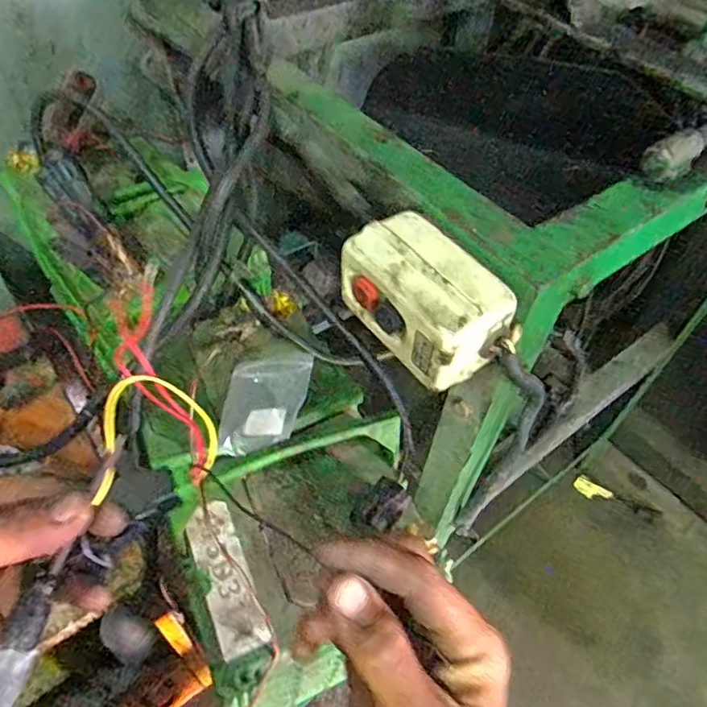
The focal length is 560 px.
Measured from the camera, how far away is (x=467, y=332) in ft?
1.00

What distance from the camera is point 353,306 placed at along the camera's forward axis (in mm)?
367

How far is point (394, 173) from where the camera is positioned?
0.37m

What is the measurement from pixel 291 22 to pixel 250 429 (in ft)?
1.33

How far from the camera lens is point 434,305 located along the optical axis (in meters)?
0.31

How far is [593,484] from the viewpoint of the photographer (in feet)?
3.69

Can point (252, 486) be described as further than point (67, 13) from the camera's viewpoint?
No

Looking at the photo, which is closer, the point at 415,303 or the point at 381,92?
the point at 415,303

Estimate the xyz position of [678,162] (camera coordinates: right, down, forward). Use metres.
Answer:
(0.219, -0.129, 0.375)

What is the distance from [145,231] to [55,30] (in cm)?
24.4

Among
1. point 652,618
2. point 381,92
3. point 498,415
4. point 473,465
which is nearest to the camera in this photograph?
point 498,415

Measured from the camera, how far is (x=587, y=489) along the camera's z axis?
1126 mm

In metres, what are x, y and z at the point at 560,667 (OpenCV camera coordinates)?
(0.325, 0.494, 0.875)

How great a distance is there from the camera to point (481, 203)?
0.35 m

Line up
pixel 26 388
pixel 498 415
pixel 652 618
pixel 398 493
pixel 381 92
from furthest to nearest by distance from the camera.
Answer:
pixel 652 618 > pixel 381 92 > pixel 26 388 > pixel 498 415 > pixel 398 493

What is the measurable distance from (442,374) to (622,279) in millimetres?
603

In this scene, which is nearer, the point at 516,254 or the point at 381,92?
the point at 516,254

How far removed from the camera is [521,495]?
98.1 centimetres

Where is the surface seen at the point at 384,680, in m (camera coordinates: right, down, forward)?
(0.012, 0.128, 0.217)

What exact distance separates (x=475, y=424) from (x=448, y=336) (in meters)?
0.14

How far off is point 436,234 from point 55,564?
27.2 cm

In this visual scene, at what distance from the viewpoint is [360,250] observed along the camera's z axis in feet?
1.10

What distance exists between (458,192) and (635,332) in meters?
0.58
